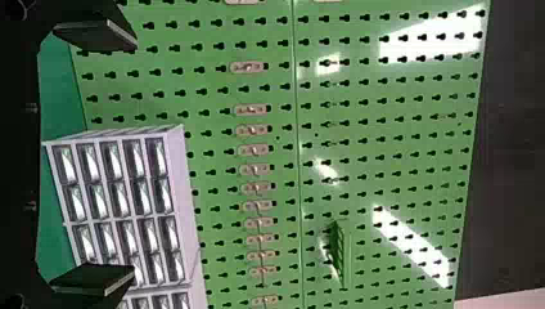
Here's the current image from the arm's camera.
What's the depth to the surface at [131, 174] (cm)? 53.0 centimeters
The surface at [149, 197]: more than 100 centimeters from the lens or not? no
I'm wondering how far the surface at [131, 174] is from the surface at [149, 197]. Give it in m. 0.056 meters
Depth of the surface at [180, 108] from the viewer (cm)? 65.3 centimeters
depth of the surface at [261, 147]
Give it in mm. 697 millimeters
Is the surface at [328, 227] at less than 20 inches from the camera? no
